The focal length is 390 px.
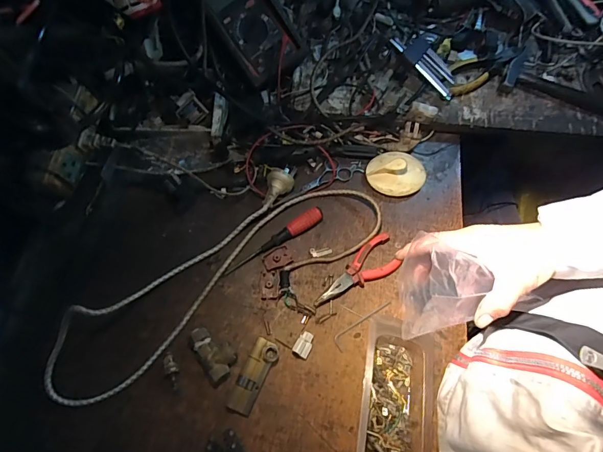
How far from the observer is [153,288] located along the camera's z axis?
51.8cm

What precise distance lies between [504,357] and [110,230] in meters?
0.51

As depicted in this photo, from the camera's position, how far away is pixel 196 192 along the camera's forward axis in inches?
23.01

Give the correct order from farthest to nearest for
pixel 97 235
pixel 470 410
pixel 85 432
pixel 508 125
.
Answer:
pixel 508 125 > pixel 97 235 > pixel 85 432 > pixel 470 410

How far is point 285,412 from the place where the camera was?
48.0 centimetres

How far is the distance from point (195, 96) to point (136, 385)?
0.40 m

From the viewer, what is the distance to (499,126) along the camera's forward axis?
2.033 feet

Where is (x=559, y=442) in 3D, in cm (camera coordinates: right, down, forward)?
(19.4, 16.2, 29.3)

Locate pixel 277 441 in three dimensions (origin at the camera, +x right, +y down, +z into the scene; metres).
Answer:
(-0.028, 0.257, 0.467)

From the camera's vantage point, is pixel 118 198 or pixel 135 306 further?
pixel 118 198

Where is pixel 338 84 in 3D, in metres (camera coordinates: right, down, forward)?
(0.058, -0.223, 0.615)

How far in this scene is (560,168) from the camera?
41.99 inches

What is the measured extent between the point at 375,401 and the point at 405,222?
25.3 centimetres

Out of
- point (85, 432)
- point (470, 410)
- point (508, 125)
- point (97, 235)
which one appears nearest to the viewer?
point (470, 410)

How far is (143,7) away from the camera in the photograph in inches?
20.97

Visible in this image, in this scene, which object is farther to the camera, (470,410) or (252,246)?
(252,246)

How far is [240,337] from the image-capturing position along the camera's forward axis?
0.51 m

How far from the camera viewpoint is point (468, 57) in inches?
25.66

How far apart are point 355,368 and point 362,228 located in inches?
7.75

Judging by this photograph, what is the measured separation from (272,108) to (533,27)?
1.555ft

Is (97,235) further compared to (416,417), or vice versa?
(97,235)

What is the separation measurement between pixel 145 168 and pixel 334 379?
1.310ft

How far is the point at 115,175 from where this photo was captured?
56.6cm
